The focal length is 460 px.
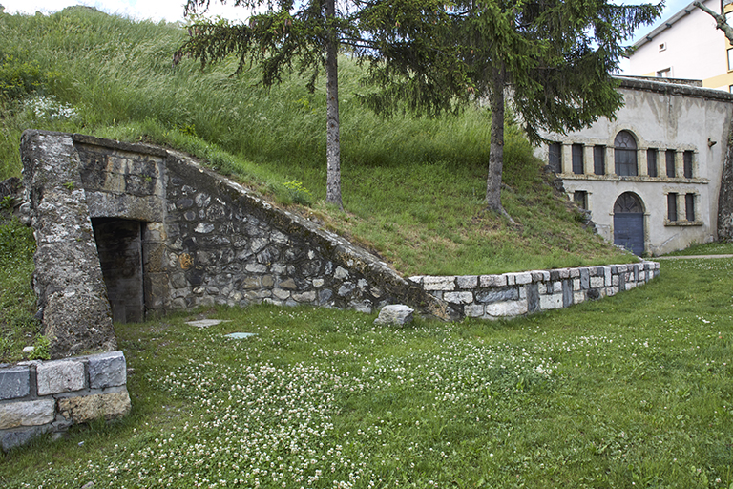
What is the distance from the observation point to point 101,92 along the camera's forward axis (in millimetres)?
11508

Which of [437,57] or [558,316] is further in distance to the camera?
[437,57]

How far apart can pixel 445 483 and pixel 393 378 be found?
1.77 m

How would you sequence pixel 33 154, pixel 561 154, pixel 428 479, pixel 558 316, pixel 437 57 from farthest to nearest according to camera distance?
pixel 561 154
pixel 437 57
pixel 558 316
pixel 33 154
pixel 428 479

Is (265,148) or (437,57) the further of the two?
(265,148)

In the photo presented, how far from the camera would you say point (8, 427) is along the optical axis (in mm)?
3570

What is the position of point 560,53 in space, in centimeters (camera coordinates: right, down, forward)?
(476, -467, 1127)

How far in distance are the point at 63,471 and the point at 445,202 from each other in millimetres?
9821

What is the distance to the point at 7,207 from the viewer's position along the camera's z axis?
24.3 feet

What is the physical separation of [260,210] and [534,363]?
503 centimetres

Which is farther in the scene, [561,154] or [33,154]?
[561,154]

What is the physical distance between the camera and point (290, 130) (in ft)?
43.4

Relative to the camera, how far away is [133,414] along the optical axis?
4023mm

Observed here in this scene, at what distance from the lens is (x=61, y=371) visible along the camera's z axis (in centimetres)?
375

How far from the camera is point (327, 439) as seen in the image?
3.64 meters

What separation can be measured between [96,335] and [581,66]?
38.4 ft

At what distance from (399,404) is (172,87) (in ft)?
39.3

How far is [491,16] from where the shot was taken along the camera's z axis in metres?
9.84

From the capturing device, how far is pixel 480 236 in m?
10.4

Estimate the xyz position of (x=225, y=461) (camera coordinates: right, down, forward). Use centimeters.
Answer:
(-101, 156, 330)

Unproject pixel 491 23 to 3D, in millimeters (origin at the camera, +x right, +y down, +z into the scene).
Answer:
(2703, -4795, 9969)

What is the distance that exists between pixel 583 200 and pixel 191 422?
1853cm

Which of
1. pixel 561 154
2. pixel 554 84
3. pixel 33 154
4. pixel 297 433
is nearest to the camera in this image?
pixel 297 433
